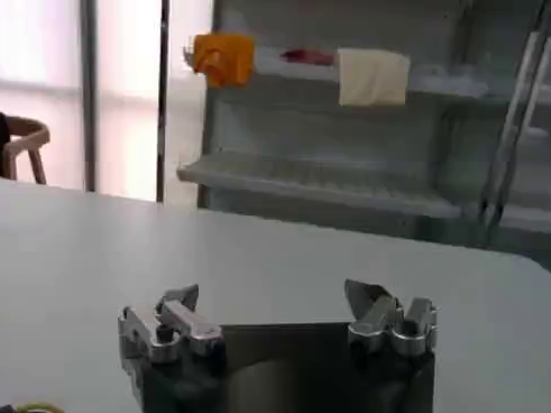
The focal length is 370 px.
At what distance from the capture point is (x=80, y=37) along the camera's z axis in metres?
1.752

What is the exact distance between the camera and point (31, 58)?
184.7 cm

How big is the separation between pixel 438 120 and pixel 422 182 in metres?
0.241

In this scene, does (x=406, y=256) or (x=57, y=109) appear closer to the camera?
(x=406, y=256)

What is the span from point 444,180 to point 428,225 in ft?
0.613

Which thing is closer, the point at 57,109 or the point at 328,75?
the point at 328,75

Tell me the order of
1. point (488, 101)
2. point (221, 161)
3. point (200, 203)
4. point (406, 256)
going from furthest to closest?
point (200, 203)
point (221, 161)
point (488, 101)
point (406, 256)

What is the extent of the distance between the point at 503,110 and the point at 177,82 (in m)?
1.316

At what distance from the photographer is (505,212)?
1.160 metres

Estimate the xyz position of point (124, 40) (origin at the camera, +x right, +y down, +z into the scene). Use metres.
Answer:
(-0.714, -0.777, 1.734)

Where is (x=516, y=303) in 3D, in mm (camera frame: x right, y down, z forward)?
(300, 121, 464)

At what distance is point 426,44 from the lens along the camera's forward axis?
1.391 meters

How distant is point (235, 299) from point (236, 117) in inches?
48.15

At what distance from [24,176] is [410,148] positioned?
198.1 cm

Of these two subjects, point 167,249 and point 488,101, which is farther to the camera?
point 488,101

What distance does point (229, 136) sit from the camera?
5.079 feet

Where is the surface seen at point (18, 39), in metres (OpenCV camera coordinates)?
(-1.294, -0.837, 1.832)

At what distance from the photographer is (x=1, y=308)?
332 mm

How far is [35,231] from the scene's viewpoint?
50.1cm

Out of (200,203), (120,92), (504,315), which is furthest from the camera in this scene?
(120,92)

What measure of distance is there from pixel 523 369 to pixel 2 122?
2.119m

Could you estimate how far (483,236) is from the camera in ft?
3.502

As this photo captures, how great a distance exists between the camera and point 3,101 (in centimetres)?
193.6
